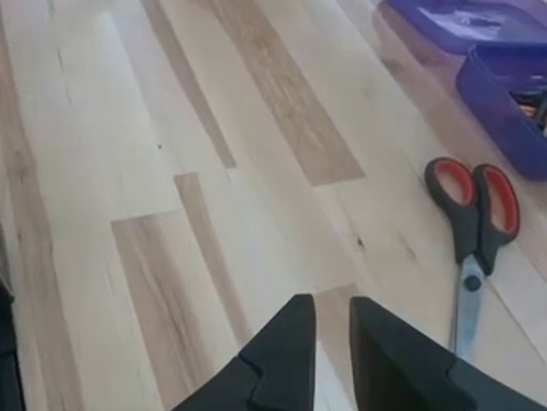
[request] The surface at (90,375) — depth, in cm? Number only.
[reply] 22.5
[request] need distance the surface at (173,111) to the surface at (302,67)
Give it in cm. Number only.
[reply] 12.7
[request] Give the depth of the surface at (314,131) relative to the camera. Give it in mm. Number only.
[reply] 370
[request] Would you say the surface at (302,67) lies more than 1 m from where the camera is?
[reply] no
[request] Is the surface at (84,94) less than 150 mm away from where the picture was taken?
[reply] no
